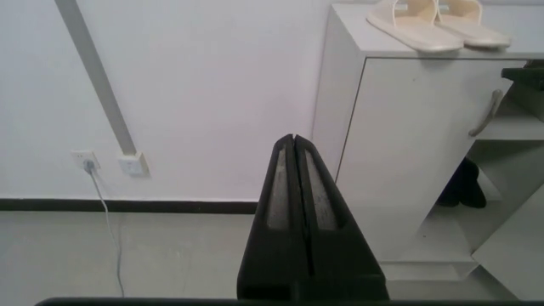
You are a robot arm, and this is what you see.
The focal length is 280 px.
Q: Depth ordering question: the point at [486, 264] in front of the point at [448, 54] relative to the camera?
A: no
Q: Not the pixel distance, the real one: how far is the point at [474, 202] from the point at [486, 264]? (Unit: centimetres) Leave out the unit.
A: 20.8
Q: Which has the larger depth value, the point at [81, 271] or the point at [323, 97]?
A: point at [81, 271]
Q: Which of the point at [425, 176] and the point at [399, 73] is at the greater distance from the camera?
A: point at [425, 176]
Q: How far into the scene is the point at [474, 202], counting from the camera? (Unit: centimetres) Leave out the unit.
A: 61.4
Q: So how far is the point at [425, 176] from the point at [323, 97]? (Unit: centimetres) Leave out the unit.
A: 24.5
